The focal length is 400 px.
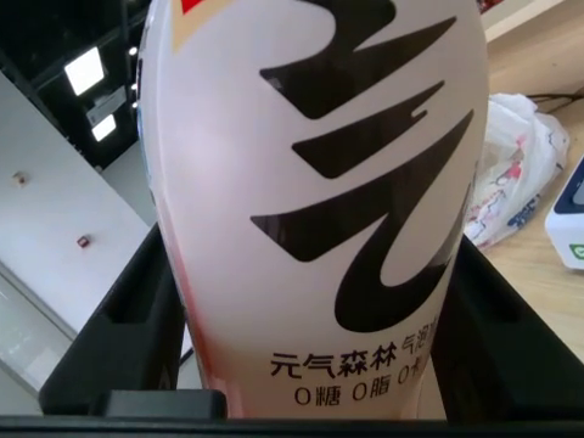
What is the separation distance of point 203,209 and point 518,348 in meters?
0.063

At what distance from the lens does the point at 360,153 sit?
0.060m

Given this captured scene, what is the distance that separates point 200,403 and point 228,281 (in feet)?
0.064

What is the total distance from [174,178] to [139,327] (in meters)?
0.033

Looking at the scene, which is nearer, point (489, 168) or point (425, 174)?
point (425, 174)

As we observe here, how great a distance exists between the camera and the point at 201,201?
0.206 feet

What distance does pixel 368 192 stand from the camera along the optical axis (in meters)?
0.062

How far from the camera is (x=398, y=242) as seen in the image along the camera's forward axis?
6.7 cm

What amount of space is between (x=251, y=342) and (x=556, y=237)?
395mm

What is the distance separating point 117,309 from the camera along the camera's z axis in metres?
0.081

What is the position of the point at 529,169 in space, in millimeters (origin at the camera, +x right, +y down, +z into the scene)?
(291, -60, 501)

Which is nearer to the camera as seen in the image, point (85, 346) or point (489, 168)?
point (85, 346)

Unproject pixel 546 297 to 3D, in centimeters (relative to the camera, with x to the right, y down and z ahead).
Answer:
(24.2, 7.5, 39.0)

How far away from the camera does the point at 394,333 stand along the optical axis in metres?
0.076

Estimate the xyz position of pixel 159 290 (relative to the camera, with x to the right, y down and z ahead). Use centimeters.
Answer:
(-2.9, 1.6, 8.6)

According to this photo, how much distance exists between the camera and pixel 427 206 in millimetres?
67

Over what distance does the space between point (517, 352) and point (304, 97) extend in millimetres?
60

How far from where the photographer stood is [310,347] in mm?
72

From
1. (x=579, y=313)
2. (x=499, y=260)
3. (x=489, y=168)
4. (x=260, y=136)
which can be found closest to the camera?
(x=260, y=136)

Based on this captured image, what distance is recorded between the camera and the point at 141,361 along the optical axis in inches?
2.76

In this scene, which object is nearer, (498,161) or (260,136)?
(260,136)

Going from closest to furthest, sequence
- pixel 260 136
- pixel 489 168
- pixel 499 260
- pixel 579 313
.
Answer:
1. pixel 260 136
2. pixel 579 313
3. pixel 499 260
4. pixel 489 168

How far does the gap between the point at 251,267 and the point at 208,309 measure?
14 millimetres
